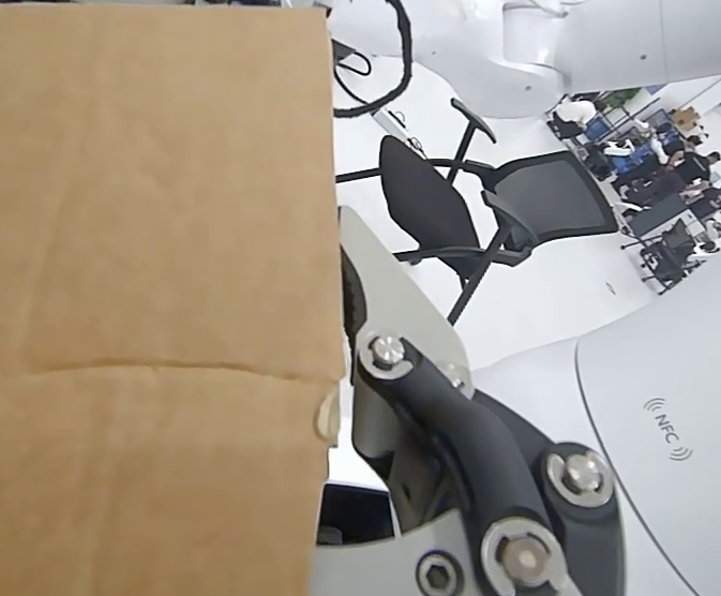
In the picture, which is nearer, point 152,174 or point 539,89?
point 152,174

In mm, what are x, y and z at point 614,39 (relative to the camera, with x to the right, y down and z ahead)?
(214, -214, 409)

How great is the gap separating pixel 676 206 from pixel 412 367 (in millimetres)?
6082

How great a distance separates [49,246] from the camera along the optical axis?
0.226 ft

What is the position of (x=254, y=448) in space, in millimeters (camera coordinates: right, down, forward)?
(-12, 17, 60)

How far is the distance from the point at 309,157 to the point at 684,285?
0.394m

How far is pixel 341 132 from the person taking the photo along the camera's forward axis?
7.823ft

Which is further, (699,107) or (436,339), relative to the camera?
(699,107)

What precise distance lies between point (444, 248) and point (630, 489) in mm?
1217

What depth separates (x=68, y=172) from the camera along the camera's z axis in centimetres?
7.5

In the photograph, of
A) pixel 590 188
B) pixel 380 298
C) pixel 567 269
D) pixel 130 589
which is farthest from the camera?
pixel 567 269

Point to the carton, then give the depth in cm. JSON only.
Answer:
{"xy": [89, 283], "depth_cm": 6.7}

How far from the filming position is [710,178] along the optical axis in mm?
5221

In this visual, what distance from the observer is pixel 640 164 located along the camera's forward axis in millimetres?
5493

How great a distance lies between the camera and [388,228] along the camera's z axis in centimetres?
222.2

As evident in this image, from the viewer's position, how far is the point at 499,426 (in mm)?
80

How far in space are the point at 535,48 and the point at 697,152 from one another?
20.224ft

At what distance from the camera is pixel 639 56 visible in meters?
0.411
